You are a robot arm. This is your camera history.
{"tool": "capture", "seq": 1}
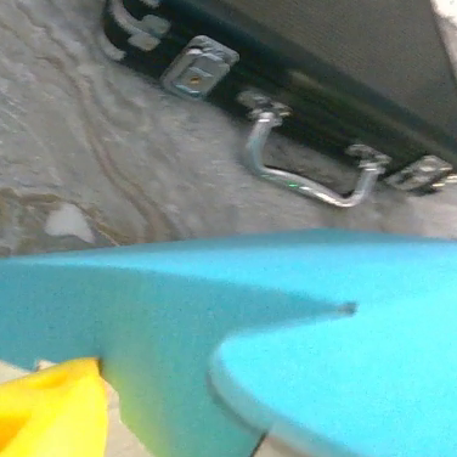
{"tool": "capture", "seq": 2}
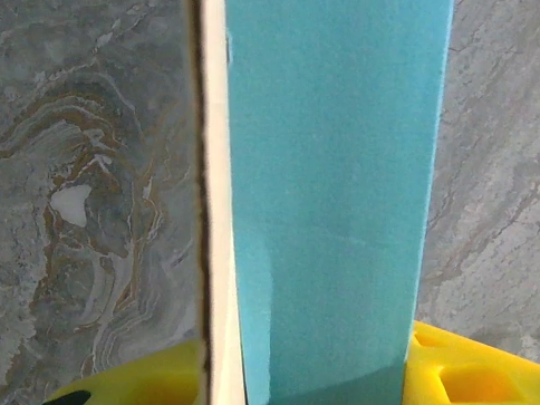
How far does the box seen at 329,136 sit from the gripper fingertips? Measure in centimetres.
About 5.4 cm straight-line.
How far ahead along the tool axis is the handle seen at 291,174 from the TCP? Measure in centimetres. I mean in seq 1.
Estimated 21.7 cm.
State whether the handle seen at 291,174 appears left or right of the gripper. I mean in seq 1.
Easy: right.
